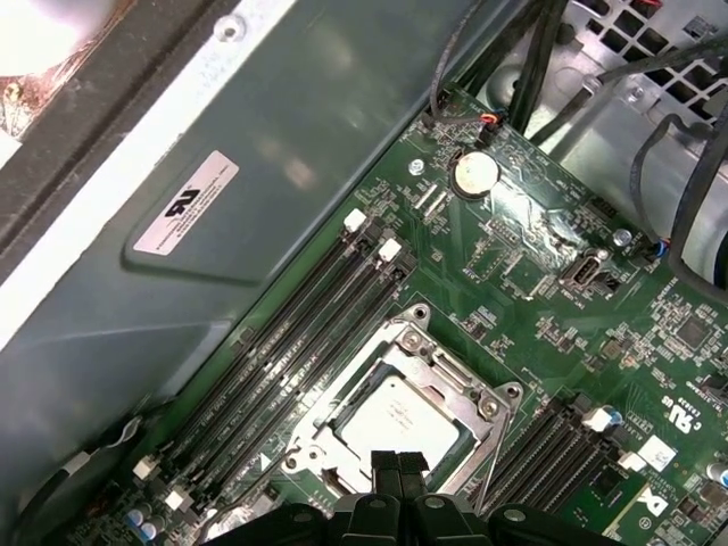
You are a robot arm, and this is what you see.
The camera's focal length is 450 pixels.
Which would the camera see as farther away: pixel (80, 360) or the cpu cover at (457, 373)?
the cpu cover at (457, 373)
How far off is the cpu cover at (457, 373) from the green board at (536, 286)? Roughly is fine.
roughly 2 inches
Report the point-to-point distance between pixel (61, 321) and pixel (379, 420). Roughly is fine.
roughly 5 inches
